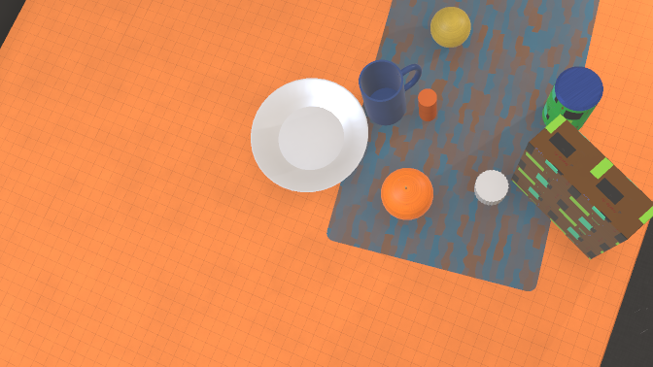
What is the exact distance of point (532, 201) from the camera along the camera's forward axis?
1.028 metres

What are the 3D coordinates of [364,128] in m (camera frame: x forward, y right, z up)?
(1.075, 0.061, 0.087)

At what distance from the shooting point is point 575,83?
938 mm

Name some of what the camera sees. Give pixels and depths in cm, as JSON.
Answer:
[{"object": "ball", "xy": [450, 26], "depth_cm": 105.1}, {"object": "cylinder", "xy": [428, 105], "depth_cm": 101.8}, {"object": "cap", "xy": [491, 187], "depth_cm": 101.8}, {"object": "box", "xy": [581, 189], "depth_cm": 82.5}]

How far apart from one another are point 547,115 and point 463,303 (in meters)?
0.311

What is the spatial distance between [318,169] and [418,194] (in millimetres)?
182

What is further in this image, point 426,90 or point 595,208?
point 426,90

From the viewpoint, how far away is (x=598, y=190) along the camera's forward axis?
2.696 feet

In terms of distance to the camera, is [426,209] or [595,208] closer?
[595,208]

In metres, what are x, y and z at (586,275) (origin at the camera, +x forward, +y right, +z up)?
(0.995, 0.385, -0.136)

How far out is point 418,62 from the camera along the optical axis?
3.643 feet

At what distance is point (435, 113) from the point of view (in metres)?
1.067

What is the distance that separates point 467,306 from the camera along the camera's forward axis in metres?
1.011

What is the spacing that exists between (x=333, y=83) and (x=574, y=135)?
40.6 centimetres

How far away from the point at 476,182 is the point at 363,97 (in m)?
0.213

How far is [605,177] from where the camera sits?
82.4cm

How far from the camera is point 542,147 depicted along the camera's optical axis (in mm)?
845
